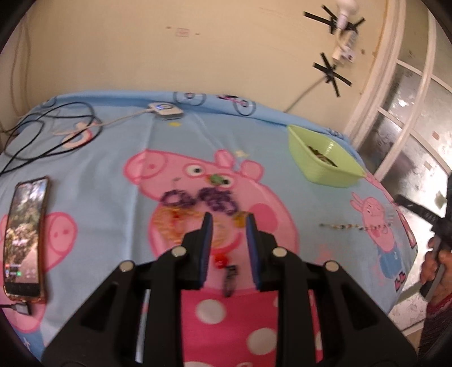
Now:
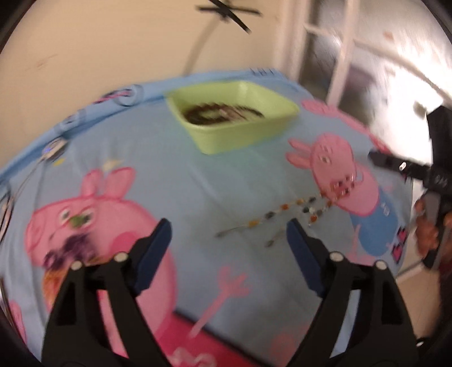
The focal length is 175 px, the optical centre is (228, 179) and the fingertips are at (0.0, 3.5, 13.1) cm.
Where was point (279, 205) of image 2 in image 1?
[347, 224]
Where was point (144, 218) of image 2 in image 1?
[277, 201]
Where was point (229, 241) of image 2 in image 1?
[325, 230]
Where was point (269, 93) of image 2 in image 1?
[346, 154]
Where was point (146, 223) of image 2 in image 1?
[278, 204]
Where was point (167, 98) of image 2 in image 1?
[291, 130]
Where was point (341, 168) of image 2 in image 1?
[377, 220]
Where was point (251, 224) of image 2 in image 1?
[334, 227]
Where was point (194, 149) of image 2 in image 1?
[300, 172]
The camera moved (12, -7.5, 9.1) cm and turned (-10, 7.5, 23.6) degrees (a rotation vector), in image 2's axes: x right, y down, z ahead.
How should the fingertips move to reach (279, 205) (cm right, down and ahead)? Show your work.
In image 1: (347, 224)
Lens distortion: large, but it mostly cancels out here
Without the rotation = (347, 224) rotated by (10, -7.5, -23.6) degrees = (317, 149)
Shift in y = 149 - 205 = -56 px
Pixels from centre = 149 - 179 = -30 px
Depth = (focal length * move down - pixels from centre * move ahead) / shift = (175 * (-7.5) - (-30) * 9.1) / (-56) = (-1312.5 - (-273)) / (-56) = -1039.5 / (-56) = 18.6 cm
Right of the camera ≈ 5.7 cm
Down from the camera ≈ 2.9 cm
From the fingertips = (right, down, depth) - fingertips = (5.7, 2.9, 18.6) - (0.0, 3.5, 13.1) = (5.7, -0.6, 5.5) cm
Between the fingers? no
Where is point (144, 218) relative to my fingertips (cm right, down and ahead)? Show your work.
In image 1: (277, 201)
Lens distortion: too large to triangulate
Depth by eye ≈ 15.7 cm
Right of the camera ≈ -8.3 cm
Down from the camera ≈ 3.9 cm
From the fingertips = (right, down, depth) - fingertips = (-8.3, 3.9, 15.7) - (0.0, 3.5, 13.1) = (-8.3, 0.4, 2.6) cm
Between the fingers? no
